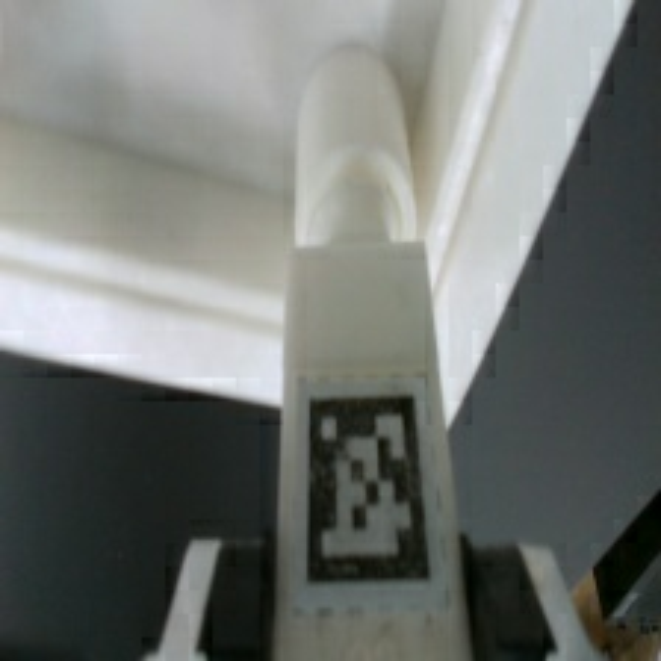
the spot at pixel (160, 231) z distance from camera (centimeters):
13.9
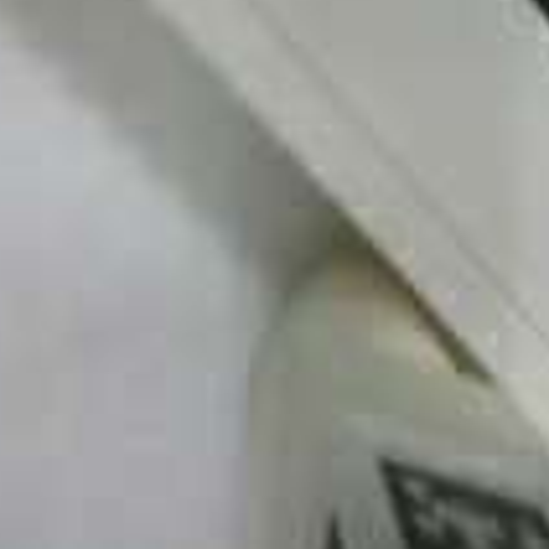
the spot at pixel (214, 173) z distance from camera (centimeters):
13.2
